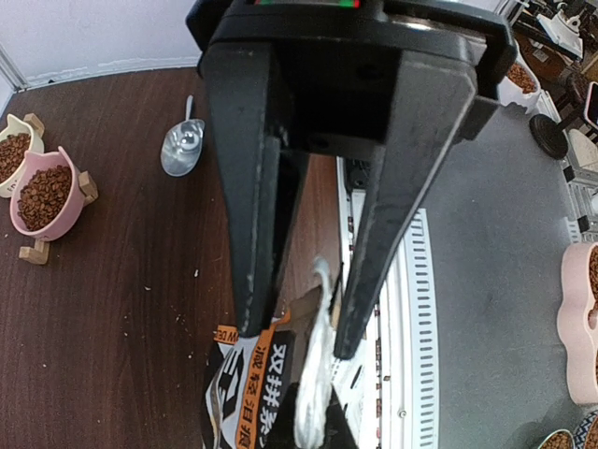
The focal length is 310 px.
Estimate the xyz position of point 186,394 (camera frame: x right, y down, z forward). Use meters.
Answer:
(-0.146, 0.193, 0.326)

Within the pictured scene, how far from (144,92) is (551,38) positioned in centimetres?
118.8

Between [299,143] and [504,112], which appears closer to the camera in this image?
[299,143]

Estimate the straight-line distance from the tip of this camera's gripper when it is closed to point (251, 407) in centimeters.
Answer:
3.8

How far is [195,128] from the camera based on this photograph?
403 millimetres

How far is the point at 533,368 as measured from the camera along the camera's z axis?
372mm

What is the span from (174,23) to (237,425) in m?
0.61

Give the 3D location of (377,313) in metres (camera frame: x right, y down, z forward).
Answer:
(0.089, 0.102, 0.385)

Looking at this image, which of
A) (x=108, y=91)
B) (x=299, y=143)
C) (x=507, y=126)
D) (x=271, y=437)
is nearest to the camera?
(x=271, y=437)

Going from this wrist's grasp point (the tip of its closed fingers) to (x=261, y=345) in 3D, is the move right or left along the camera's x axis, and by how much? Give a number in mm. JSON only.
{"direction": "left", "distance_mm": 21}

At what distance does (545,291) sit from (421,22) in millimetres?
527

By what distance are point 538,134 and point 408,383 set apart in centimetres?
55.5

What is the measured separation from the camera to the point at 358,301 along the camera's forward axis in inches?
2.97

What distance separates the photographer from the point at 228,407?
0.14 metres

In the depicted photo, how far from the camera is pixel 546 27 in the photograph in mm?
696

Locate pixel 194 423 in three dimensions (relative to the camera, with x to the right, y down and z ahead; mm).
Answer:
(-136, 228, 316)

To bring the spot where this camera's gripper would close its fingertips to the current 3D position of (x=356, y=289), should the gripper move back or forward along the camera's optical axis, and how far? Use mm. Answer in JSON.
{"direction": "back", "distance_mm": 18}

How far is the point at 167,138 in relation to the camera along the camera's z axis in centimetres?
38.8

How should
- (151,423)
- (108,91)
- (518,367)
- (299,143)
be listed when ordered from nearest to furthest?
1. (299,143)
2. (151,423)
3. (518,367)
4. (108,91)

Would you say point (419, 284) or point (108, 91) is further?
point (108, 91)

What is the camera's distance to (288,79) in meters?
0.08

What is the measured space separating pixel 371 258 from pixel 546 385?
0.53 meters

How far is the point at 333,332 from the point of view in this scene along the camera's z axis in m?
0.09

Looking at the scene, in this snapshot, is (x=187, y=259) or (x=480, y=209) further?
(x=480, y=209)

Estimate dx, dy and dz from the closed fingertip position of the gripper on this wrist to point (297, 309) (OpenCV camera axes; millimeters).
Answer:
(-5, -25, 23)

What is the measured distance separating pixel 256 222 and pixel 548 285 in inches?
21.72

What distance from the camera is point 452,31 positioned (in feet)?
0.23
